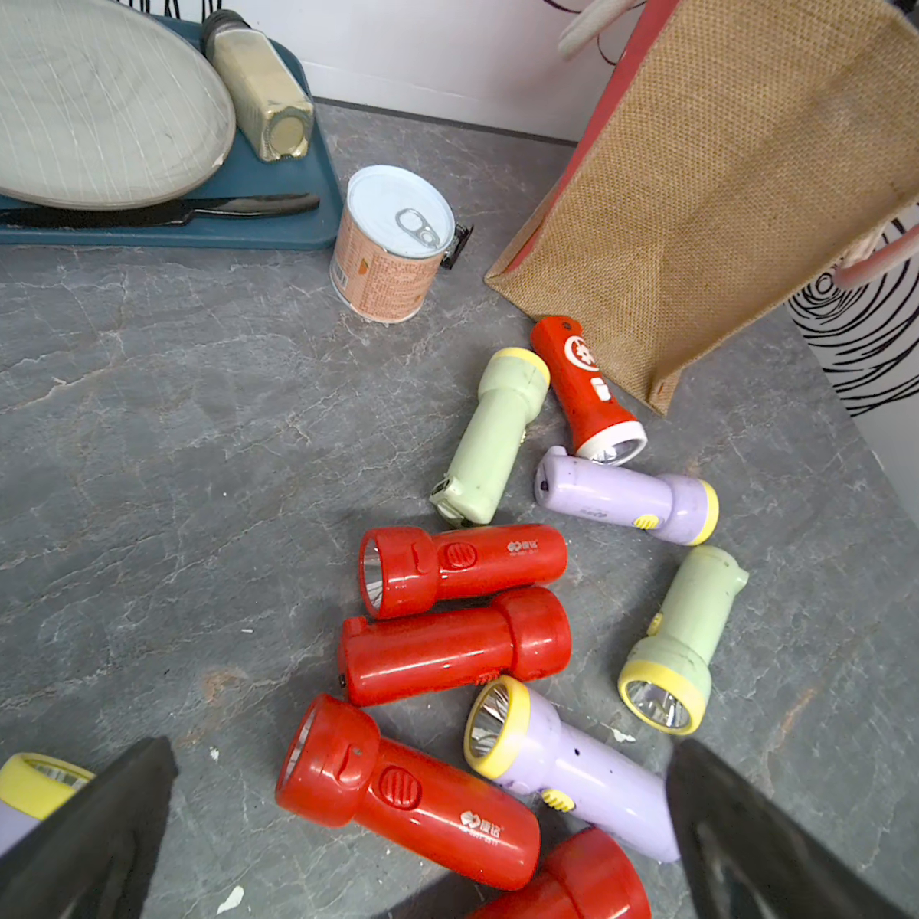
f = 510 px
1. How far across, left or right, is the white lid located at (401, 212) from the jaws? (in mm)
Left by 11 mm.
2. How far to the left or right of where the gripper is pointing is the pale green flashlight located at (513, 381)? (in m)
Right by 0.063 m.
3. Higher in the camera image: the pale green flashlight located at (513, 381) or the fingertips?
The pale green flashlight located at (513, 381).
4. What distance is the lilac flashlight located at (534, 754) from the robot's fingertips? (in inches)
Around 7.0 in.
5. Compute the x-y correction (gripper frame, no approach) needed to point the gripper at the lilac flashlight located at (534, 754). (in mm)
Right by 55 mm; down by 138 mm.
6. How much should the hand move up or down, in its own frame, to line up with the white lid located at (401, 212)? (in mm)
Up by 74 mm.
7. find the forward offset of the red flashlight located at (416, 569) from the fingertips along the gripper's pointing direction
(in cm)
Around 14.8 cm.
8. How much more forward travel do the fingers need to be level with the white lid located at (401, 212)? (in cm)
Around 31.4 cm.
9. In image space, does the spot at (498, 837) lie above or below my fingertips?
Below.
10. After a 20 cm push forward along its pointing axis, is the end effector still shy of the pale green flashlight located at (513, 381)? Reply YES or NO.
YES.
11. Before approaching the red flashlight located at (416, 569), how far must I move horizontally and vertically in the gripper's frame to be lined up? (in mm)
Left by 1 mm; down by 74 mm.
